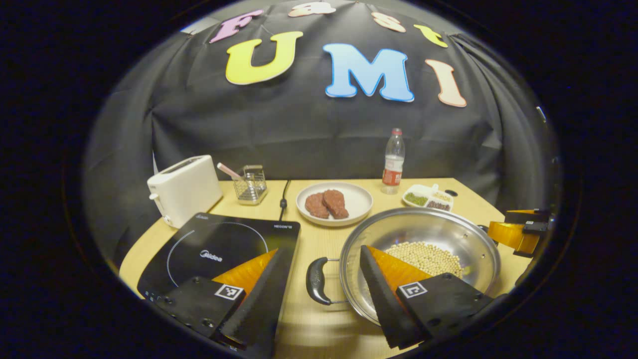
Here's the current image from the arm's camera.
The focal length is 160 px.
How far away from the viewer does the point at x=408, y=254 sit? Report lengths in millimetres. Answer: 234 mm
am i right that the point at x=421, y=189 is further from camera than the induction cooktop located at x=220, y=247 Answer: yes
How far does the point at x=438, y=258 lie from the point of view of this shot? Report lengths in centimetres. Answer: 20.3 cm
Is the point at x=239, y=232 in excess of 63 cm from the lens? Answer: no
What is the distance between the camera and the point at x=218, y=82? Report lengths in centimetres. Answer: 44.1 cm
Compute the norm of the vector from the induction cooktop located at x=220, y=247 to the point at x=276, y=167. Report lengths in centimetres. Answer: 44.3 cm
